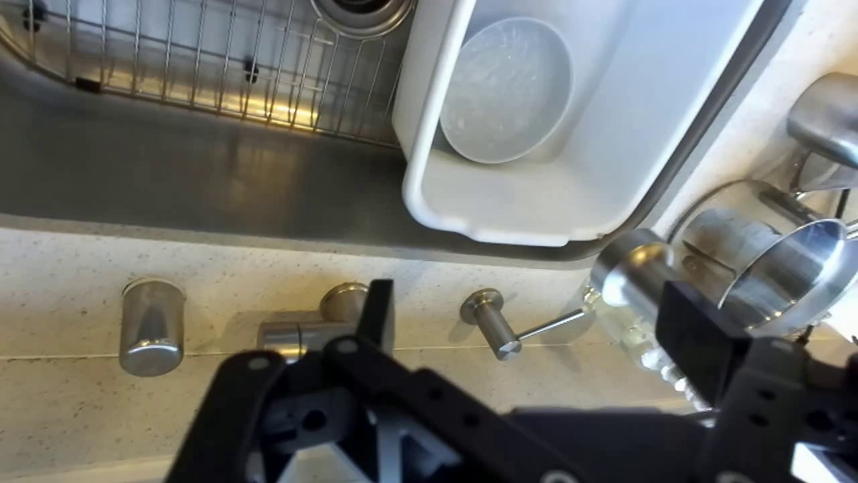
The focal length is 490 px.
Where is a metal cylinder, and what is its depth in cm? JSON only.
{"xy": [153, 297], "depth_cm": 38.1}
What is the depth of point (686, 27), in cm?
54.0
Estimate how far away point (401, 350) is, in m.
0.557
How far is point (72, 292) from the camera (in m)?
0.377
